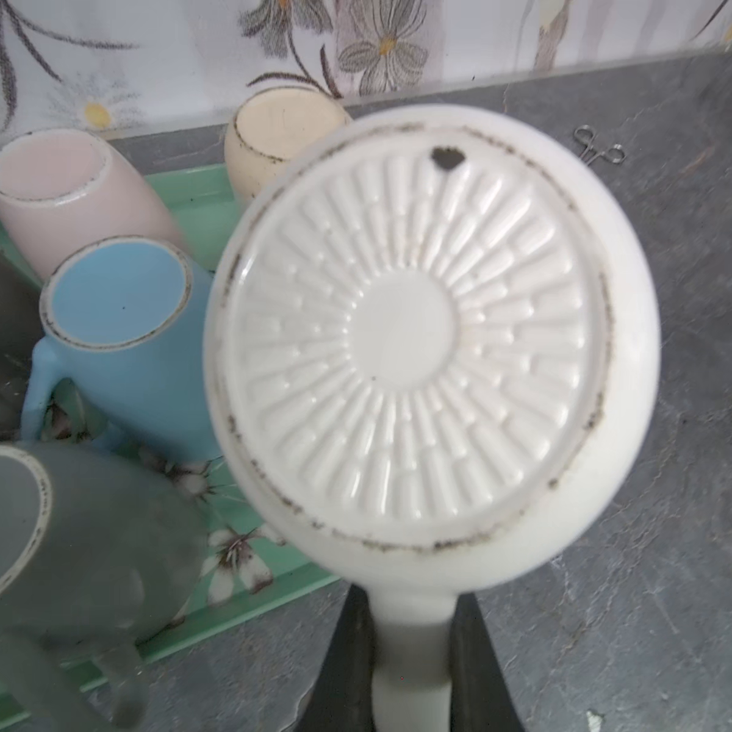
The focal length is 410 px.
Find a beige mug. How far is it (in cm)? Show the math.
Location: (273, 136)
Edge pixels: (227, 169), (322, 91)
Span in pixels = sqrt((322 - 227)^2 + (169 - 91)^2) = 123 px
Actual span: about 7.7 cm
Depth = focal length * actual span / span in pixels = 410 * 7.7 / 123 = 25.7 cm
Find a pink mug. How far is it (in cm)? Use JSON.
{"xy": [71, 190], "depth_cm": 19.4}
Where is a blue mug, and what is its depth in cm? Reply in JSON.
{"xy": [121, 297], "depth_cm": 17.0}
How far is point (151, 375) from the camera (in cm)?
17.4
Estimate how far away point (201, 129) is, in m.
0.38
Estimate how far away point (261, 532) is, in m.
0.23
